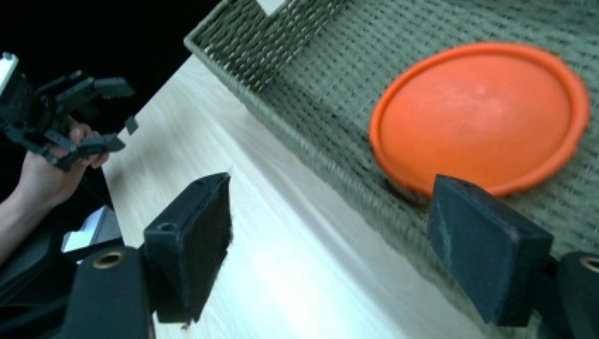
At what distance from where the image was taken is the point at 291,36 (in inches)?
14.80

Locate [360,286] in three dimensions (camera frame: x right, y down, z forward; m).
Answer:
(0.051, 0.093, 0.246)

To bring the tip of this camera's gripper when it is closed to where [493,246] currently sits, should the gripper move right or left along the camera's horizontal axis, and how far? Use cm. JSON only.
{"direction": "right", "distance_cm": 3.7}

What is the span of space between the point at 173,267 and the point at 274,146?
293 mm

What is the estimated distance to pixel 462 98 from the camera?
0.848 feet

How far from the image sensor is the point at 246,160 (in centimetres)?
37.0

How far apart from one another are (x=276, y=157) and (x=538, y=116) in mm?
238

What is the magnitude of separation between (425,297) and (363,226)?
7.2 cm

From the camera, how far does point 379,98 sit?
31.0cm

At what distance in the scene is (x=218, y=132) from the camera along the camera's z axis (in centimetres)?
42.1

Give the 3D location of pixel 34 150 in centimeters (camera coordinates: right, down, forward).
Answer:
(-29.6, -2.3, 34.1)

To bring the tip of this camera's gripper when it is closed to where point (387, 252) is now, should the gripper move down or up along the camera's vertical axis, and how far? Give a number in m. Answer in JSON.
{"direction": "down", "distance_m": 0.058}

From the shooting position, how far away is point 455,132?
25.0 cm

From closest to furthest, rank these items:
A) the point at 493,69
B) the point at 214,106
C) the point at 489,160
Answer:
the point at 489,160 < the point at 493,69 < the point at 214,106

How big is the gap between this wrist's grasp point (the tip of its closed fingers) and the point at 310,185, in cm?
19.8

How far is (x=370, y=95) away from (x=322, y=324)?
0.221 meters

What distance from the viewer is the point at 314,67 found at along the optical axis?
1.232 feet

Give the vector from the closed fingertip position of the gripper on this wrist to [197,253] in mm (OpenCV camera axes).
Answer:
(-33, 12, -39)

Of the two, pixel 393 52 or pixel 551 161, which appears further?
pixel 393 52

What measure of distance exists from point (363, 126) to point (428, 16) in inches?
5.61

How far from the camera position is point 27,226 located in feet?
1.429

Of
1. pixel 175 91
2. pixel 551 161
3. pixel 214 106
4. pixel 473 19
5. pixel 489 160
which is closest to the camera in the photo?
pixel 551 161

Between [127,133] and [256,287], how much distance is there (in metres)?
0.408

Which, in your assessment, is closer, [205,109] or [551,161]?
[551,161]

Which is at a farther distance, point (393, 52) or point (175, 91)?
point (175, 91)

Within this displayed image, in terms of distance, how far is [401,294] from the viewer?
23.0cm

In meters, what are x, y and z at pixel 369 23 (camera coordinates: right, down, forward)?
(0.084, -0.175, 0.362)
